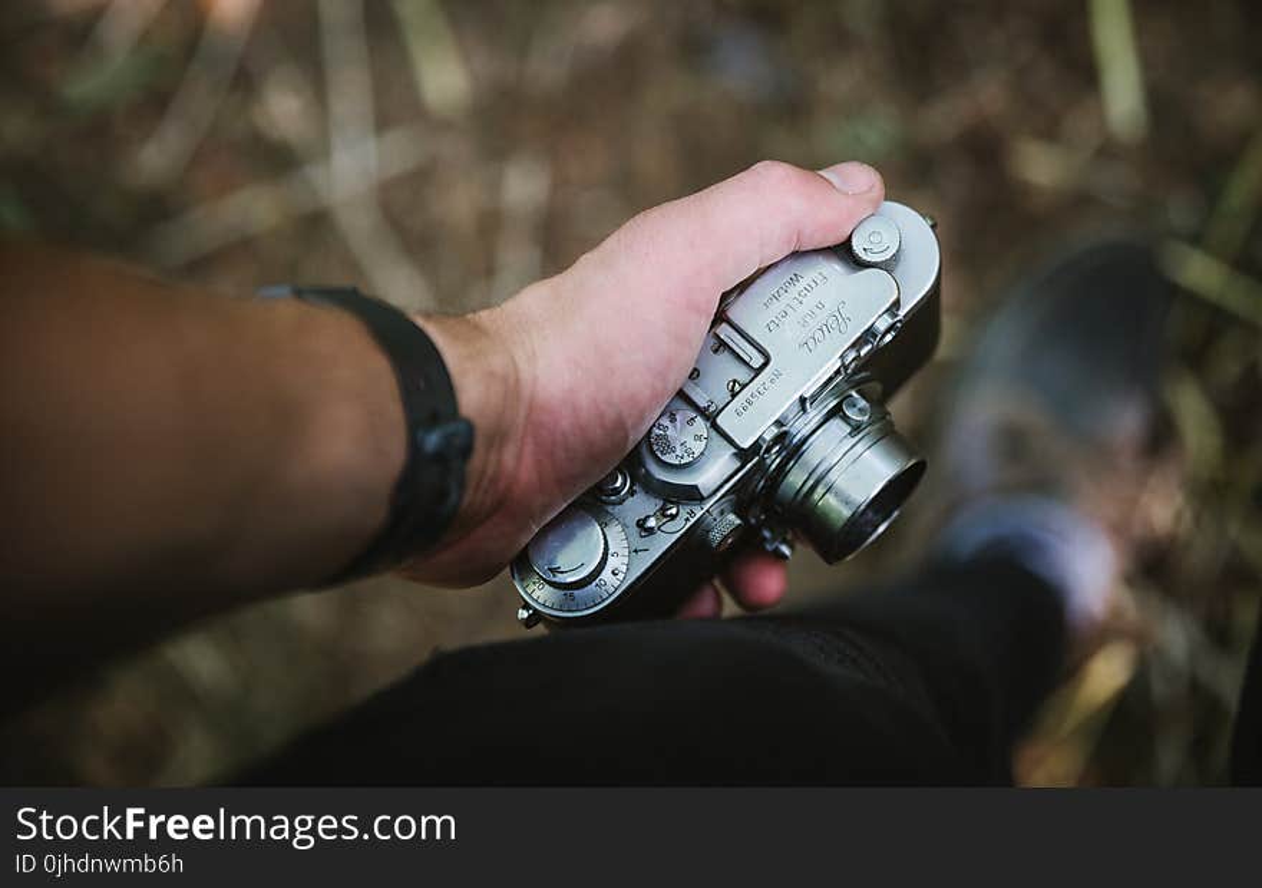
Determine the physical width of the lens barrel. I need it in inches. Digits only.

1.3

what depth is the lens barrel at
I need it in inches. Digits only.

13.7

What depth does the camera see the silver camera at in inches? Digits only.

13.5

Sanity check: how long is the silver camera really in inches? Digits only.

5.0

Distance of the lens barrel near (846,482) relative to the silver camera near (759,433) in inches? Digits only.

0.9

